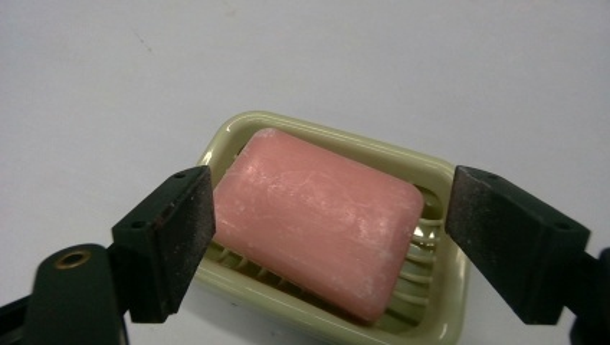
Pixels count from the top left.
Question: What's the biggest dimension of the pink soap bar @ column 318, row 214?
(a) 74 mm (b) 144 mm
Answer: a

